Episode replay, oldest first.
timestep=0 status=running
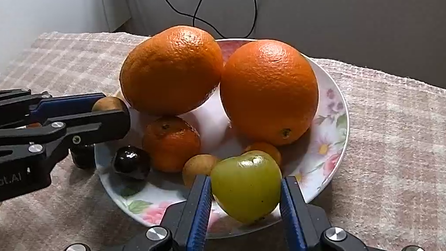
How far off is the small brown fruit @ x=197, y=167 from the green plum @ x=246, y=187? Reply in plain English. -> Estimated: 5.3 centimetres.
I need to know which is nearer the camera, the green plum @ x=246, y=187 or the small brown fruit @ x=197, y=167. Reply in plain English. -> It looks like the green plum is nearer.
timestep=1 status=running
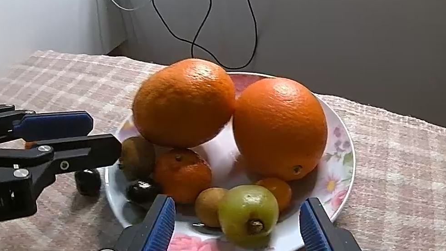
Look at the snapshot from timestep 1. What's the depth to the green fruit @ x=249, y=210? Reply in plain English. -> The depth is 13.8 centimetres.
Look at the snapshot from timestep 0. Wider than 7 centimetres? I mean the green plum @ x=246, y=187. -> No
